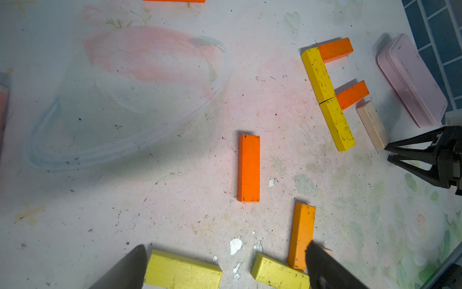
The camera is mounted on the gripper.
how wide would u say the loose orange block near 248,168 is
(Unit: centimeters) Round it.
Best guess: 3 centimeters.

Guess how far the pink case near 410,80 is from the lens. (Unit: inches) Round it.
Estimated at 13 inches.

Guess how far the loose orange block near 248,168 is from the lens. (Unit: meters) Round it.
The depth is 0.23 meters.

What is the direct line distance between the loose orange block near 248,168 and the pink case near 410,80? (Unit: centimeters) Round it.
About 40 centimeters apart.

